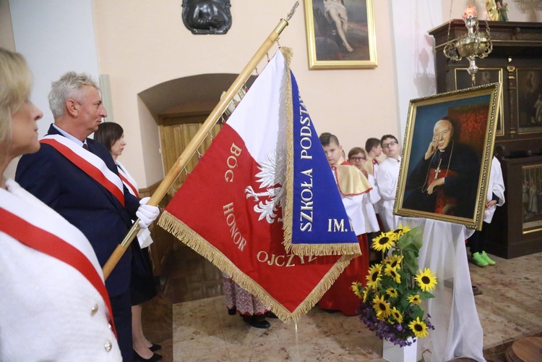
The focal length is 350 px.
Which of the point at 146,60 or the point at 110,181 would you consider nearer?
the point at 110,181

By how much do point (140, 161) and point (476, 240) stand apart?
3.98 m

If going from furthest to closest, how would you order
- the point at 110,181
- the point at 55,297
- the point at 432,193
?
the point at 432,193 > the point at 110,181 > the point at 55,297

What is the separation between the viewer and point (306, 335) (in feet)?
8.84

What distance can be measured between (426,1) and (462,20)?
2.18 ft

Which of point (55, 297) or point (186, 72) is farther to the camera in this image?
point (186, 72)

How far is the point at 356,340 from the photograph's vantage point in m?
2.55

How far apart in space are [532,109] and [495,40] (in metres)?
1.36

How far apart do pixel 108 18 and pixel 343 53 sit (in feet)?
9.36

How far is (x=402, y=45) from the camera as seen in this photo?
186 inches

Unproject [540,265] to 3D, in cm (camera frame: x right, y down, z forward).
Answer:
(291, 91, 371)

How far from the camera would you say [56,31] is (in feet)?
12.1

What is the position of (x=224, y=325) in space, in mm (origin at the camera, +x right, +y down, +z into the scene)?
(-402, 1244, 2979)

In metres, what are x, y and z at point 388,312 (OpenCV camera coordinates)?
(0.70, 0.78, 2.05)

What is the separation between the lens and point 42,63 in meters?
3.69

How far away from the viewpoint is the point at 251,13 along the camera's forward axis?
4219mm

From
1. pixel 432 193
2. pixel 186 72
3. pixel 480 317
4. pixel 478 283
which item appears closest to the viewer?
pixel 432 193

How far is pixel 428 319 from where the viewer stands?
2146mm

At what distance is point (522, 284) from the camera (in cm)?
327

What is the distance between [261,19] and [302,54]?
0.65 metres

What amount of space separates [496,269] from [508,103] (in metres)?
2.64

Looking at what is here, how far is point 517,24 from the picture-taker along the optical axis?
4.57 m
